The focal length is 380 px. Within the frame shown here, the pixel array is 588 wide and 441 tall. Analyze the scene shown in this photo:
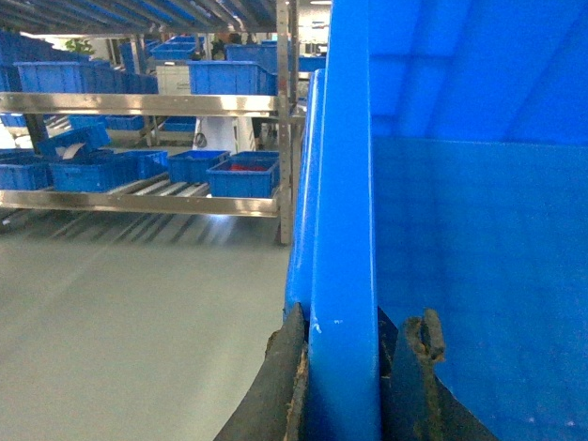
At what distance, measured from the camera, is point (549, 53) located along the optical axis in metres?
0.233

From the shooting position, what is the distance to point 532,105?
27.3cm

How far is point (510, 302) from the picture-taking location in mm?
248

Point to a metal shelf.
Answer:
(144, 102)

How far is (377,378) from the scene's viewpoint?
2.95 inches

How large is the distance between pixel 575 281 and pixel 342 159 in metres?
0.239

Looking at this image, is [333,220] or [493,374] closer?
[333,220]

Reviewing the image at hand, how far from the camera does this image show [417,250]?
0.268 metres

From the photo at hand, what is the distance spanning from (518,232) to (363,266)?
23.8 cm

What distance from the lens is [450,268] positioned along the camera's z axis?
26.1 cm

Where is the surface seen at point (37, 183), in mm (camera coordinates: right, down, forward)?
(-1408, -204, 2117)

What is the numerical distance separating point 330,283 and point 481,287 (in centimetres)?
20.8

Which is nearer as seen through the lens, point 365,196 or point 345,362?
point 345,362

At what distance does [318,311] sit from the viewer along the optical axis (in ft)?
0.269

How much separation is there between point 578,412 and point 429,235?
132mm

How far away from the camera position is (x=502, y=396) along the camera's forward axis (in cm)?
21.8

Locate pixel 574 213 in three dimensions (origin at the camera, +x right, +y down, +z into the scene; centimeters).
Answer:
(21.1, -0.5, 28.1)

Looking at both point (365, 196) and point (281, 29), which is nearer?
point (365, 196)
